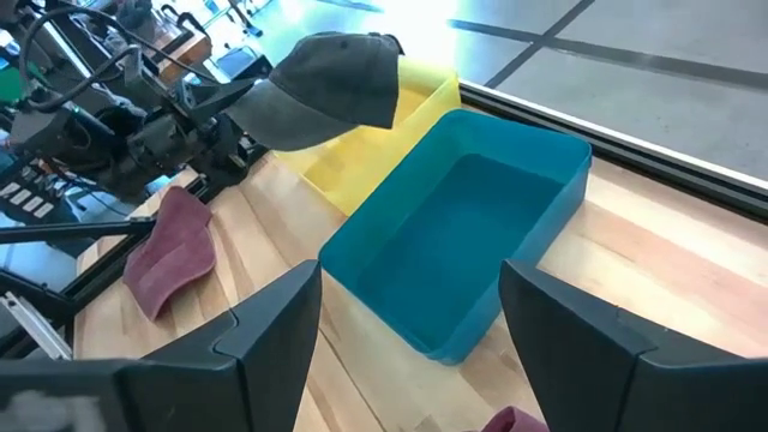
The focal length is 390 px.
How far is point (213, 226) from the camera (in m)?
0.683
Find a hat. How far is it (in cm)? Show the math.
Location: (174, 258)
Endpoints: (142, 309), (204, 205)
Size in pixels = sqrt((204 - 142)^2 + (309 - 205)^2) = 121 px
True size: about 19.3 cm
Depth = focal length * true size / size in pixels = 390 * 19.3 / 121 = 62.2 cm
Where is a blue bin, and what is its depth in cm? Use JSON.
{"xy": [473, 205], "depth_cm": 46.7}
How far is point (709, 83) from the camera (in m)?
1.423
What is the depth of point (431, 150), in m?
0.486
